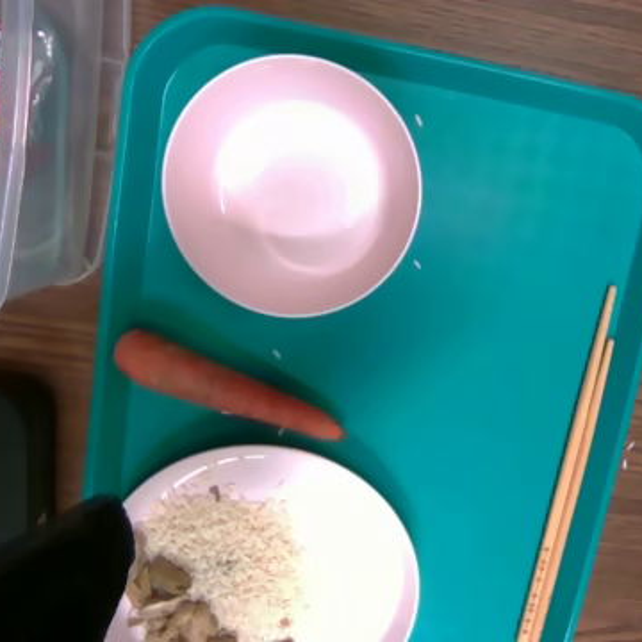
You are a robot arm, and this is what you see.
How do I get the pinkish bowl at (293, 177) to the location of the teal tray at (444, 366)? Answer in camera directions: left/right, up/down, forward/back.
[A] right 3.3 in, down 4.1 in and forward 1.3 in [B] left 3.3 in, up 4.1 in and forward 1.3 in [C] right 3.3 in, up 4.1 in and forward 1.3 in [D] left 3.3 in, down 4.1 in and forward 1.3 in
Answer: [A] right 3.3 in, down 4.1 in and forward 1.3 in
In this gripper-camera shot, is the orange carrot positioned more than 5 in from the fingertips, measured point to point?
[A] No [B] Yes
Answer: [B] Yes
